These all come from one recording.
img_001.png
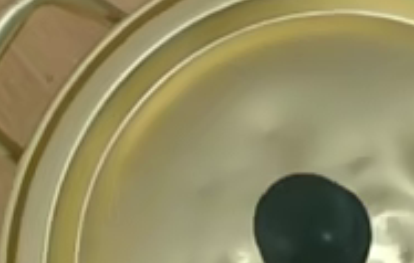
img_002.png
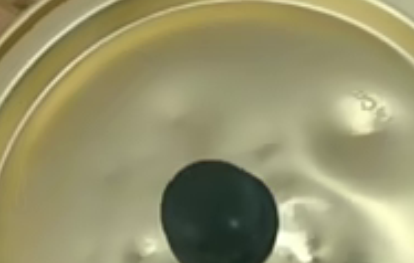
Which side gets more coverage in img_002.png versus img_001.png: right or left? right
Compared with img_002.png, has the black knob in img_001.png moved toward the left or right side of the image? right
